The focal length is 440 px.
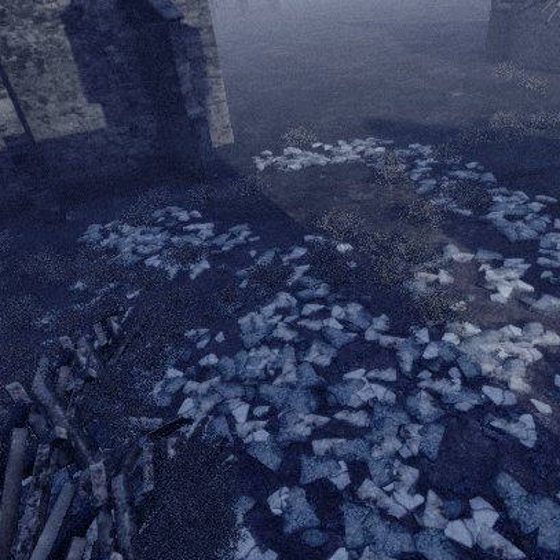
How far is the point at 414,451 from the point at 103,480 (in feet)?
14.1

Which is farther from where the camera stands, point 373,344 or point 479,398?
point 373,344

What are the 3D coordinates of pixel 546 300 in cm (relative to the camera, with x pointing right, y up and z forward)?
(505, -41, 824)

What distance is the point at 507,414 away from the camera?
632cm

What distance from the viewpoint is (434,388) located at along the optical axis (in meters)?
6.87

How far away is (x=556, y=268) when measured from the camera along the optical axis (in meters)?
9.08

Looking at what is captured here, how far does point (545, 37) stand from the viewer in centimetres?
2197

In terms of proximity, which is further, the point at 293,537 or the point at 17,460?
the point at 17,460

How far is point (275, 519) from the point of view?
5.54 meters

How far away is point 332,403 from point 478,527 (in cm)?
260

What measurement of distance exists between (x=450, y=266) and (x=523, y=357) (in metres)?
2.96

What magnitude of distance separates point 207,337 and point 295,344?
178cm

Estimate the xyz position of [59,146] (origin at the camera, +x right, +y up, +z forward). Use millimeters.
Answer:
(-6951, 4174, 14343)

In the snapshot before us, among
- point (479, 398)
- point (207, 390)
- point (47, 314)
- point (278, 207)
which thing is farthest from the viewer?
point (278, 207)

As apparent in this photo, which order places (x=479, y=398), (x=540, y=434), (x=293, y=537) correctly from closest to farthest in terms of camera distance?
(x=293, y=537) → (x=540, y=434) → (x=479, y=398)

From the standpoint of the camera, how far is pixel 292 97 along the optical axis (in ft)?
79.1

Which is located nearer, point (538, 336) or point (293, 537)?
point (293, 537)

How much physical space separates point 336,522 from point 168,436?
2641 mm

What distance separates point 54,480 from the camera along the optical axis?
6333 millimetres

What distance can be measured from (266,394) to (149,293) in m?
4.45

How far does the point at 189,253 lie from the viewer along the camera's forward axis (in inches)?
437

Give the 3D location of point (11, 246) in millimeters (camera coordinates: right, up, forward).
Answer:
(-7946, 936, 13261)

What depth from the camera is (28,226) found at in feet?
47.1
